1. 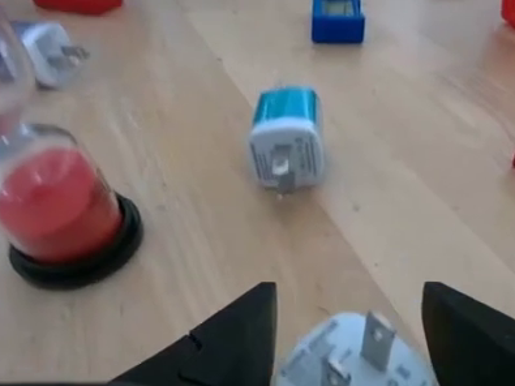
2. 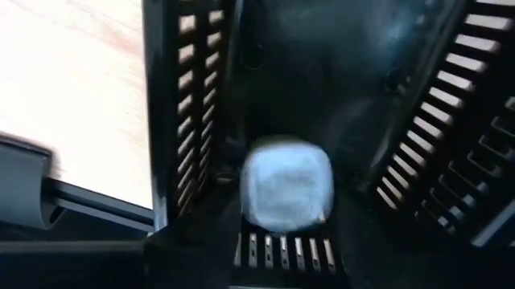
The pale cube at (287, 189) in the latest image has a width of 3.5 cm.
